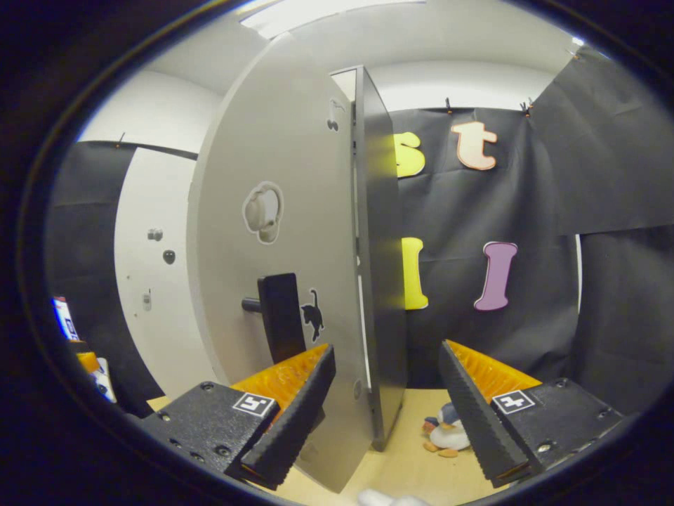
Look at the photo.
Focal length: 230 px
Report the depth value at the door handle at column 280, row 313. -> That's 12.5 cm.
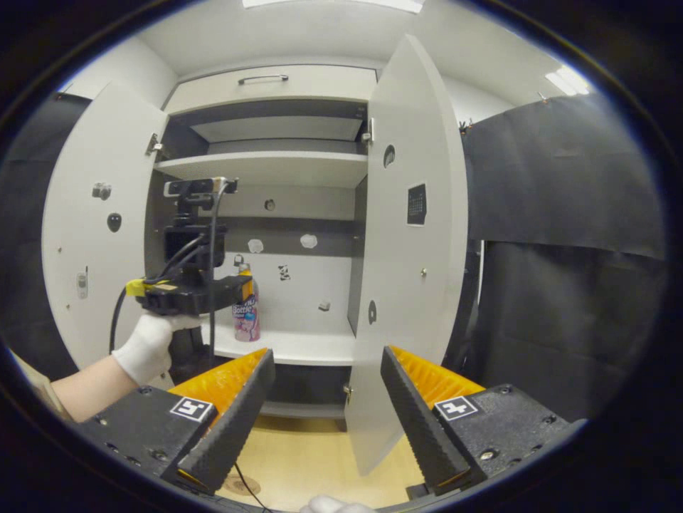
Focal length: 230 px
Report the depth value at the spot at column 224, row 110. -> That's 37.8 cm.
